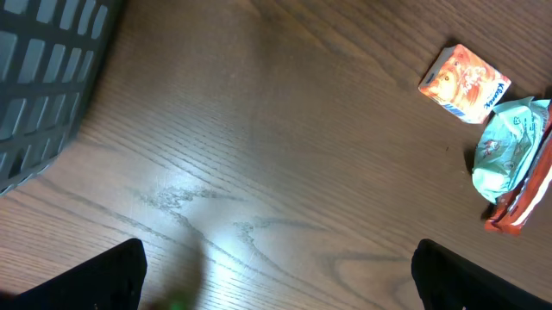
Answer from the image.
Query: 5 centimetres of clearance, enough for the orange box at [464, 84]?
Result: No
